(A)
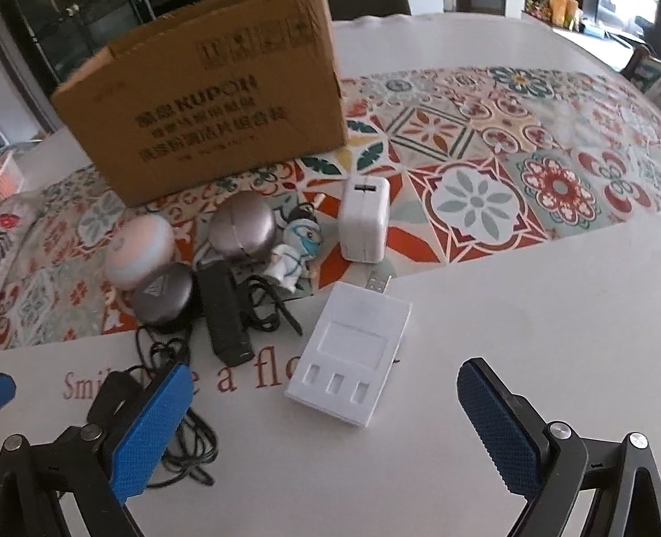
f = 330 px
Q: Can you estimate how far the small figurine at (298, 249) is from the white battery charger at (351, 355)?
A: Just about 7.6 cm.
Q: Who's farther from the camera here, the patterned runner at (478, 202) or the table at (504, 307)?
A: the patterned runner
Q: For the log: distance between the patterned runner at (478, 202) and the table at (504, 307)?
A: About 9.1 cm.
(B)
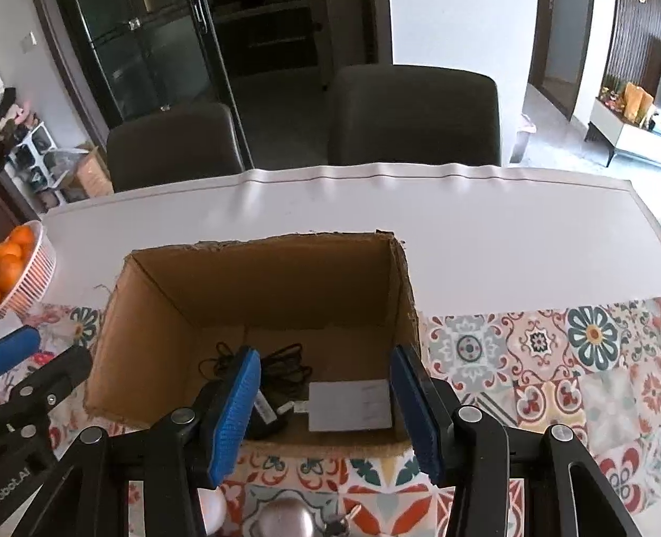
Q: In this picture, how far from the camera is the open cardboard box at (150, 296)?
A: The open cardboard box at (150, 296) sits about 28.3 cm away.
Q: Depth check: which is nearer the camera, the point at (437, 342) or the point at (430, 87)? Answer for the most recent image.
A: Pretty sure it's the point at (437, 342).
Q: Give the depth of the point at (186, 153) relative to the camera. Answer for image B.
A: Roughly 59.9 cm.
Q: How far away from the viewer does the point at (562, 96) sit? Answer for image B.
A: It's 226.5 cm away.
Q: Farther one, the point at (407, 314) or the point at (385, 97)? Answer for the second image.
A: The point at (385, 97).
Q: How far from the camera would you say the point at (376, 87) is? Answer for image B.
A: About 61.0 cm.
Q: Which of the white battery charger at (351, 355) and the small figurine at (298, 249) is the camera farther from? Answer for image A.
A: Looks like the small figurine.
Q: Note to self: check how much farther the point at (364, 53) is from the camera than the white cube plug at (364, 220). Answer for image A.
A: Looks like 22.6 cm.
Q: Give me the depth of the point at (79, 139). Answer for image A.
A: 19.7 cm, roughly.
